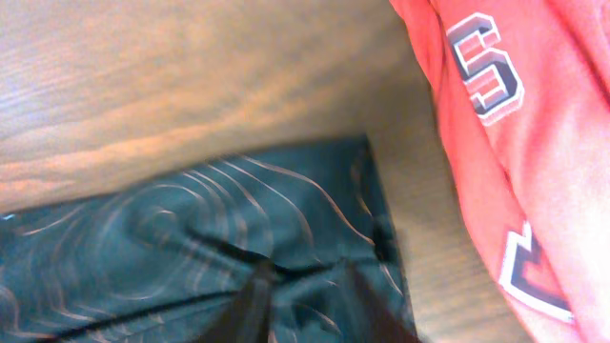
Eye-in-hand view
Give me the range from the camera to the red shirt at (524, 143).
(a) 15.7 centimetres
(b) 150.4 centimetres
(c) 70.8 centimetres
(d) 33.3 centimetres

(a)

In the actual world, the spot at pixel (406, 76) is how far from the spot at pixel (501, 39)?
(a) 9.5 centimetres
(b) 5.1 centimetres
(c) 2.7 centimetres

(b)

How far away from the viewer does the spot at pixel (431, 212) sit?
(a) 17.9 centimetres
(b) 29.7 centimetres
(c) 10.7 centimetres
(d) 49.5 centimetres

(a)

